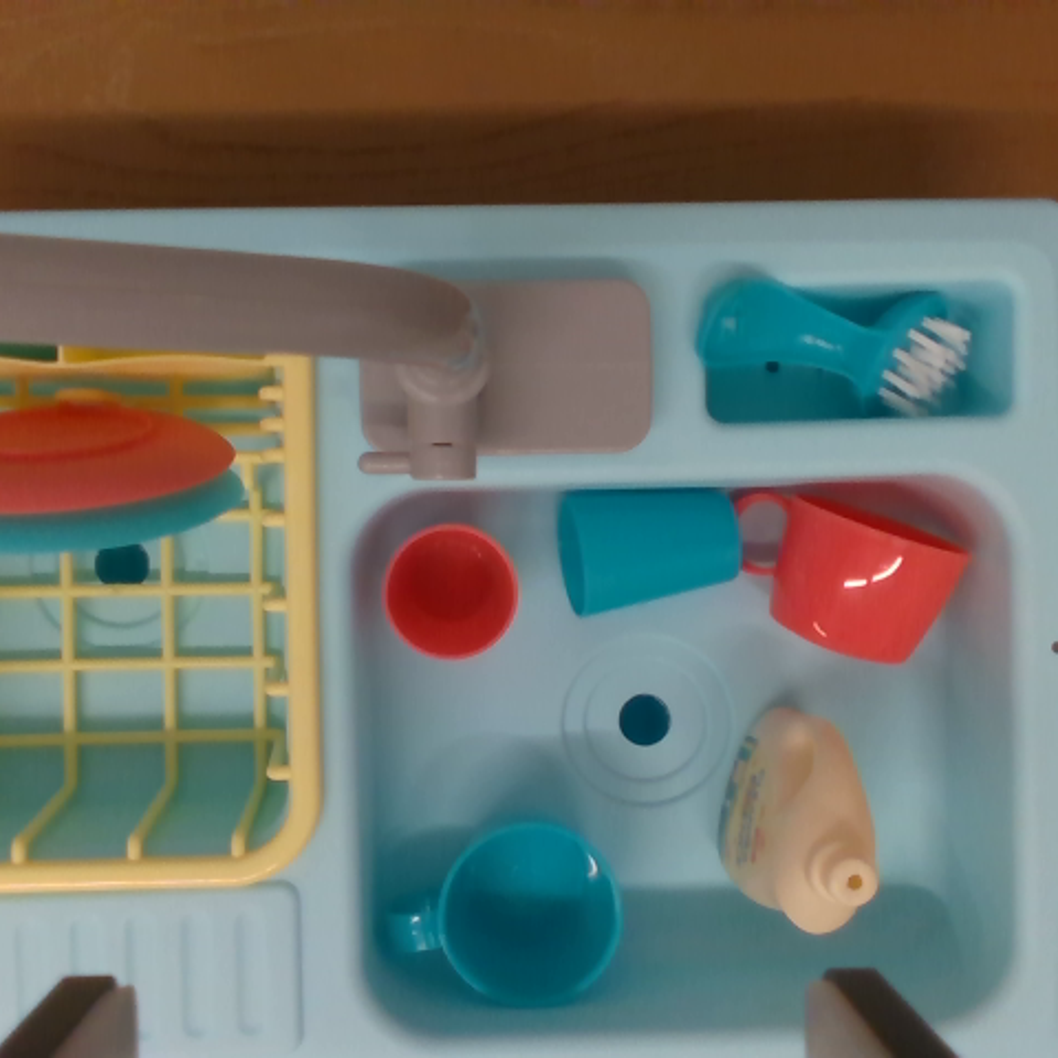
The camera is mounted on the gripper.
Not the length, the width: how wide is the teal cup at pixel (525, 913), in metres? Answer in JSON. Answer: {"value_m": 0.058}
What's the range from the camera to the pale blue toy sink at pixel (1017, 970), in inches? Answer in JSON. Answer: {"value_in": 16.2}
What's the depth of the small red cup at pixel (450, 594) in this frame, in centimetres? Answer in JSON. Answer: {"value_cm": 46.0}
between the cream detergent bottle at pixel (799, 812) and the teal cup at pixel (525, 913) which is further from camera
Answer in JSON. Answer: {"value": "teal cup"}
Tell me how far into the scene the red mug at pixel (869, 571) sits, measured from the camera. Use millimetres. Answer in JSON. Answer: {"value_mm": 414}
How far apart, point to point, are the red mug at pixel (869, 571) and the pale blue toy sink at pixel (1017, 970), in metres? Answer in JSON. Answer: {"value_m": 0.128}
